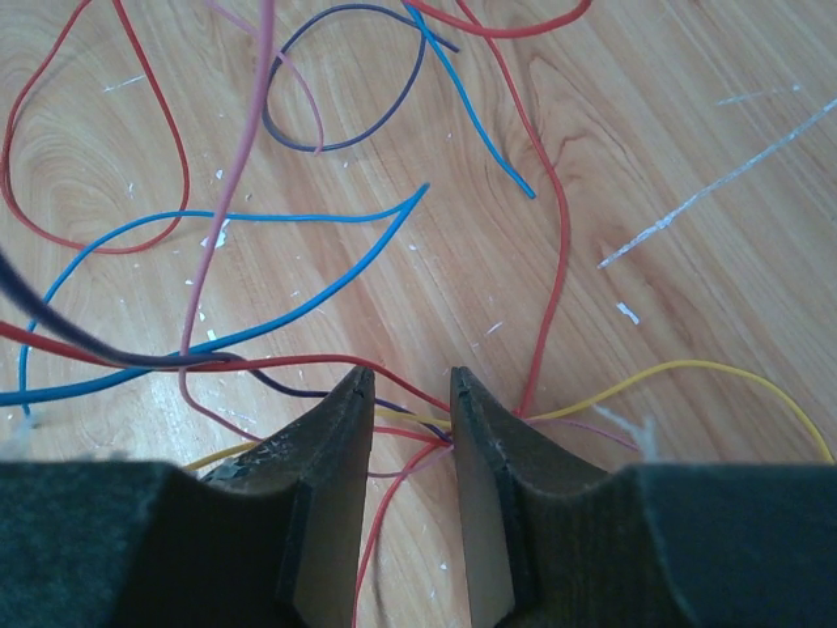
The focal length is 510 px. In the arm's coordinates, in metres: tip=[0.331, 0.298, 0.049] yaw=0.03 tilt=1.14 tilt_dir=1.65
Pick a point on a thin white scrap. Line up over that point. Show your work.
Thin white scrap: at (765, 153)
Spot straight below the gripper: (407, 390)
Error right in the image ~ 0.133 m
Error up in the image ~ 0.084 m
Image right, in the arm's axes = (cos(yaw), sin(yaw)) = (cos(0.03), sin(0.03)) = (1.000, 0.030)
Image up, in the arm's axes = (-sin(yaw), cos(yaw)) = (-0.030, 1.000)
Move = error right * image right + error up * image up = 0.133 * (1.000, 0.030) + 0.084 * (-0.030, 1.000) = (0.130, 0.088) m
New position = tip + move = (0.331, 0.298) + (0.130, 0.088) = (0.461, 0.386) m
Distance to move = sqrt(0.130**2 + 0.088**2) = 0.157 m
Already lined up (within 0.02 m)? 0.157 >= 0.02, so no
